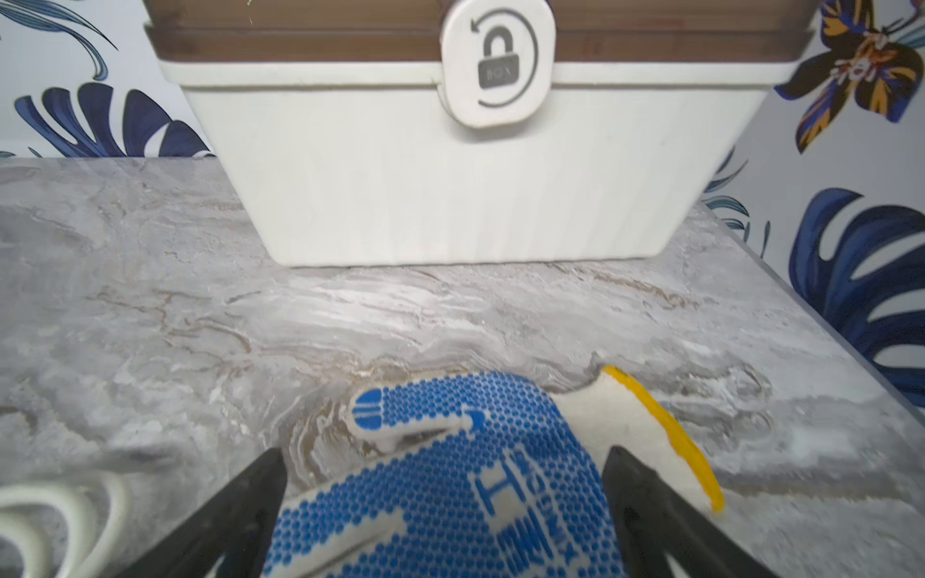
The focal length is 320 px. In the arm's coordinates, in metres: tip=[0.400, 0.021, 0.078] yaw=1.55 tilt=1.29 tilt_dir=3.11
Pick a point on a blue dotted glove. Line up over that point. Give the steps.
Blue dotted glove: pixel (489, 504)
Going straight down, the gripper lands at: (447, 529)
Offset right in the picture ≈ 0.019 m
Offset up in the picture ≈ 0.008 m
Picture right, in the arm's axes = (cos(yaw), sin(yaw)) = (cos(1.55), sin(1.55)) = (0.021, 1.000)
Picture up, in the arm's axes = (-sin(yaw), cos(yaw)) = (-1.000, 0.021)
Move = offset right × picture right + offset up × picture up = 0.019 × (0.021, 1.000) + 0.008 × (-1.000, 0.021) = (-0.008, 0.019) m
Goal = tip + move = (0.400, 0.021) + (-0.008, 0.019) = (0.392, 0.040) m
Length of the move = √((-0.008)² + 0.019²) = 0.021 m
Lined up before the move (within 0.02 m)? 0.021 ≥ 0.02, so no
